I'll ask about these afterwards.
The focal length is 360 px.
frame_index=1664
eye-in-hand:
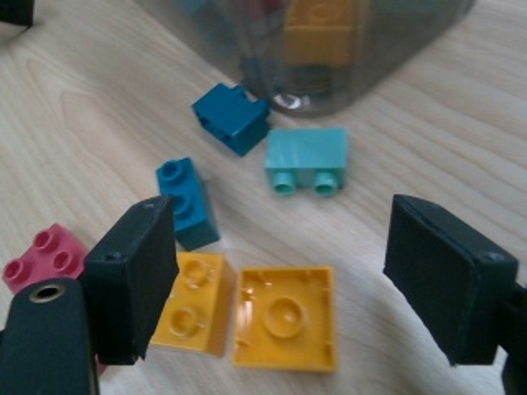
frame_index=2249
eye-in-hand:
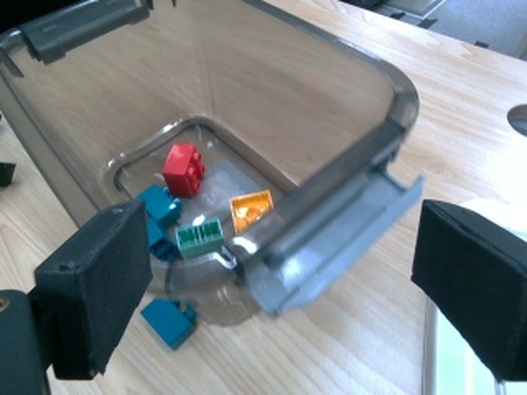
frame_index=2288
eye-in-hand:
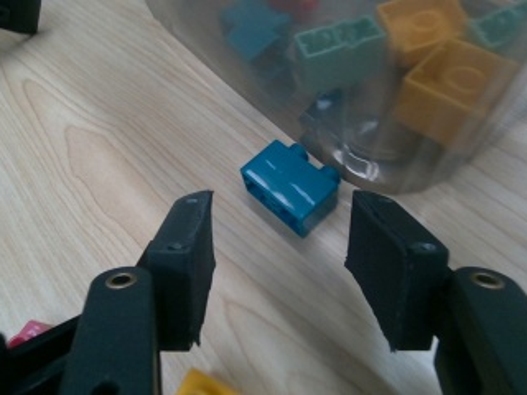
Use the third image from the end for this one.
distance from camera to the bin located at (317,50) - 13.1 centimetres
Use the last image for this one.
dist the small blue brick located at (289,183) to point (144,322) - 7.9 centimetres
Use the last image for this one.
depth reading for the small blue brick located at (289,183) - 12.6 centimetres
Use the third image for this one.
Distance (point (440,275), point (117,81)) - 18.5 centimetres
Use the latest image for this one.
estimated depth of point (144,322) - 5.6 centimetres
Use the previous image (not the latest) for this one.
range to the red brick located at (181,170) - 27.7 centimetres
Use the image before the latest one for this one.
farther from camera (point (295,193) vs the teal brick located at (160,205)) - the teal brick located at (160,205)
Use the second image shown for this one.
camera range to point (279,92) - 26.7 centimetres
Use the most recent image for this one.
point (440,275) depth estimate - 7.0 centimetres
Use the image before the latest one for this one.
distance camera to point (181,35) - 30.3 centimetres
